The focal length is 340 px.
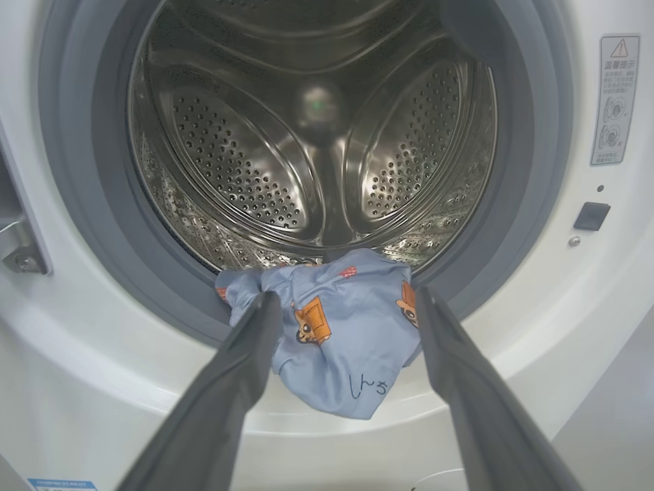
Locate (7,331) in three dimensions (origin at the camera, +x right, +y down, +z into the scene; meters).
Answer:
(-0.230, 0.062, 0.257)

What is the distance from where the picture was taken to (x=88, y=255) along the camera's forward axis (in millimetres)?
249

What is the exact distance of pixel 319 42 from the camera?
45.8 centimetres

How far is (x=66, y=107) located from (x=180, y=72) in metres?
0.36

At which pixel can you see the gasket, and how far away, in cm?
(524, 169), 22.9 cm

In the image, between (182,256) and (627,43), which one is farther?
(182,256)

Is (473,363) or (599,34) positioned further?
(599,34)

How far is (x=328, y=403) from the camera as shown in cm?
24.4

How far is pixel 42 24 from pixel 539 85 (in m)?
0.28

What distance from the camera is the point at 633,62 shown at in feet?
0.61

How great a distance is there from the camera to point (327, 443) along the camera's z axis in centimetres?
34.4

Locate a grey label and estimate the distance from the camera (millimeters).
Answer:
(615, 99), 198 millimeters

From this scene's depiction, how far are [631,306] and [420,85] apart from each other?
40.4 centimetres

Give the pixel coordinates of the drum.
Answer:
(315, 133)

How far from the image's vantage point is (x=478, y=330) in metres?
0.30

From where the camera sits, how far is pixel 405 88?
0.51 m

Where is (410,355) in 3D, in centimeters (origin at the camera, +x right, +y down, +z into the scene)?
(6.3, 8.3, 25.7)

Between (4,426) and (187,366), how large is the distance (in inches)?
6.78

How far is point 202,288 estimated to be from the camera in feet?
1.02

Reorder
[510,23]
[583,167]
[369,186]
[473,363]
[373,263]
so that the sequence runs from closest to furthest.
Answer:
[473,363], [510,23], [583,167], [373,263], [369,186]
